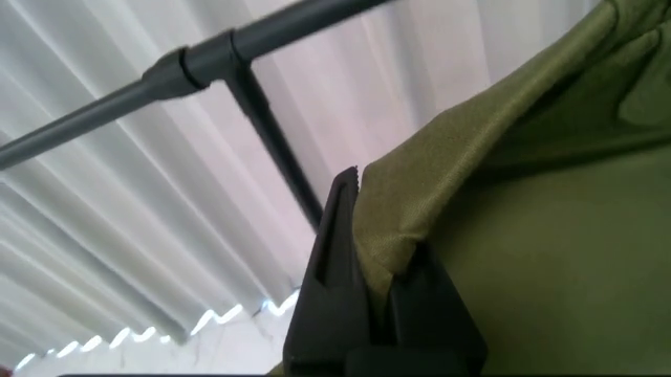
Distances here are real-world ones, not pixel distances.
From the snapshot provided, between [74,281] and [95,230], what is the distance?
1.040ft

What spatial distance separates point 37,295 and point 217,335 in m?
0.844

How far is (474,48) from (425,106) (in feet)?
0.639

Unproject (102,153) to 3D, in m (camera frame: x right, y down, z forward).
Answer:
(-0.773, -0.126, 1.145)

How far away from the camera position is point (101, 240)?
1.378 metres

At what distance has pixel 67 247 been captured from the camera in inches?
53.69

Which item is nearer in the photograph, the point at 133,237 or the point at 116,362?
the point at 133,237

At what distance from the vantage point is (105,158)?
3.785 feet

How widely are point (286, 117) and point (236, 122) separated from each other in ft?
0.509

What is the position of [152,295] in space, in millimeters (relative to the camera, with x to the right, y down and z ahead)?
(-814, 485, 1549)

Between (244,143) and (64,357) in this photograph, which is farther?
(64,357)

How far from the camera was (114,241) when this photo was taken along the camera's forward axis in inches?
54.47

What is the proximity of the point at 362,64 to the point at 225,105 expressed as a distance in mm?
418

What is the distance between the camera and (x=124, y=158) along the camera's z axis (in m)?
1.160

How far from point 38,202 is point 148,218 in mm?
398

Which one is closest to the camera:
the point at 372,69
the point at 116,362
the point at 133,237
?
the point at 372,69

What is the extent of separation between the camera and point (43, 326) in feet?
5.605

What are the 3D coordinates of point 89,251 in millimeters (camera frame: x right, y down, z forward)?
(-996, 255, 1397)

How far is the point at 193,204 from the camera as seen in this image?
4.055ft

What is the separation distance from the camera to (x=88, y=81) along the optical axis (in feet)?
3.309

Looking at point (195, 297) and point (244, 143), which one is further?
point (195, 297)

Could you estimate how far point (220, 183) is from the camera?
4.170ft

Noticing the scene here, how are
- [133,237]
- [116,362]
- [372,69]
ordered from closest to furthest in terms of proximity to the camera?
[372,69] < [133,237] < [116,362]
